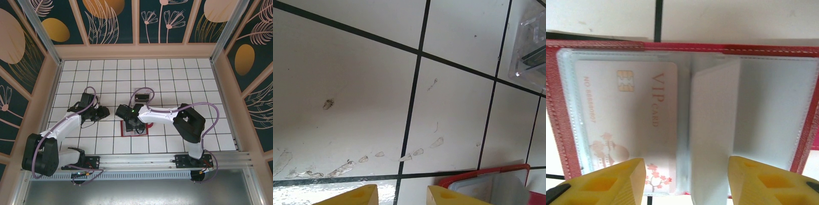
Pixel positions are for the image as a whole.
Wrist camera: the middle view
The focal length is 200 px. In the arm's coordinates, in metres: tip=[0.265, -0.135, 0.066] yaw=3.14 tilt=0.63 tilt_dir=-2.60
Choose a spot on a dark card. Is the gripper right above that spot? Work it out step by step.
Dark card: pixel (541, 52)
Going straight down, the gripper lands at: (359, 159)
Offset right in the image ≈ 0.187 m
Offset up in the image ≈ 0.087 m
Image right, in the arm's axes = (cos(yaw), sin(yaw)) = (cos(3.14), sin(3.14)) = (-1.000, 0.002)
Image up, in the arm's axes = (-sin(yaw), cos(yaw)) = (-0.002, -1.000)
Move = offset right * image right + offset up * image up = 0.187 * (-1.000, 0.002) + 0.087 * (-0.002, -1.000) = (-0.187, -0.087) m
Goal = tip + move = (0.265, -0.135) + (-0.187, -0.087) = (0.078, -0.222) m
Distance to move = sqrt((-0.187)^2 + (-0.087)^2) = 0.206 m
Lined up (within 0.02 m)? 0.206 >= 0.02, so no
